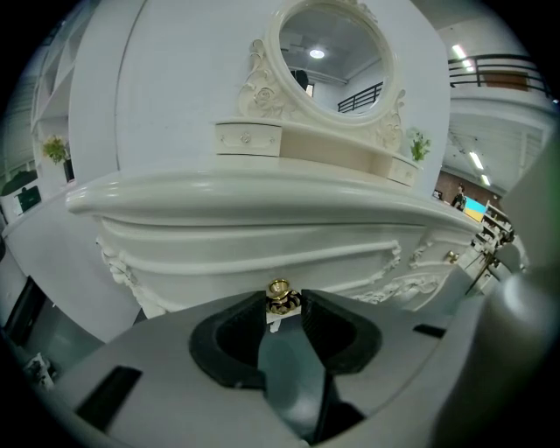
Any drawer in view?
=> Yep
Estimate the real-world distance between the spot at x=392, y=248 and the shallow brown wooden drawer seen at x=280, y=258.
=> I can't find the shallow brown wooden drawer in this picture.
